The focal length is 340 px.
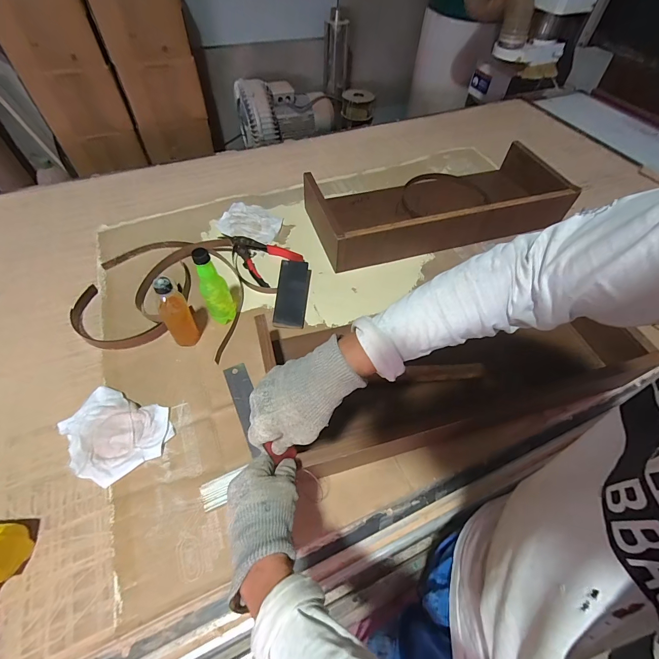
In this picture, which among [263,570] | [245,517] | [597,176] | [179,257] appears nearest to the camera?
[263,570]

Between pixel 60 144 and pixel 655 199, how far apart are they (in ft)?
7.069

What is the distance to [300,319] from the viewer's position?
76.9 cm

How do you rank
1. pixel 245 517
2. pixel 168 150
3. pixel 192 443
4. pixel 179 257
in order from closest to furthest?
1. pixel 245 517
2. pixel 192 443
3. pixel 179 257
4. pixel 168 150

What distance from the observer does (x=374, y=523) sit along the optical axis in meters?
0.564

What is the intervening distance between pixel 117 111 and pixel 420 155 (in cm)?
135.5

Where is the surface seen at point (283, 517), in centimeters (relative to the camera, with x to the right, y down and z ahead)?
(-4.9, 19.8, 35.6)

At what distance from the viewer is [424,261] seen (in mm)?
911

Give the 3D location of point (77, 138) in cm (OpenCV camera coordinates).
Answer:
(-115.6, -87.9, 155.1)

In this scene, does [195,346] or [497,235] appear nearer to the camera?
[195,346]

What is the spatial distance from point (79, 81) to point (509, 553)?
2.025 metres

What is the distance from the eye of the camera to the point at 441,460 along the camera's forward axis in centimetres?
61.1

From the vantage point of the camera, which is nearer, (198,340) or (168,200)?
(198,340)

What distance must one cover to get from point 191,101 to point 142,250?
119.5 centimetres

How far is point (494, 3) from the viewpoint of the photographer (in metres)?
1.291

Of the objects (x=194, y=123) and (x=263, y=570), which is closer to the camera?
(x=263, y=570)

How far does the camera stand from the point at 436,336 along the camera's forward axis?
35.5 cm

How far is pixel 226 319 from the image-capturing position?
0.755 meters

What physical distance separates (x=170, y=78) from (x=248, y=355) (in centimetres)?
153.3

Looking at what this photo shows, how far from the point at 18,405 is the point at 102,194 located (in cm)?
64.7

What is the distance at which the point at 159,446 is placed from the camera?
1.973 feet

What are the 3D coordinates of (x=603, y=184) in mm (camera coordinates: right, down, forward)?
(903, -477, 1113)

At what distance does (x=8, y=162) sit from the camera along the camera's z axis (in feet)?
5.330
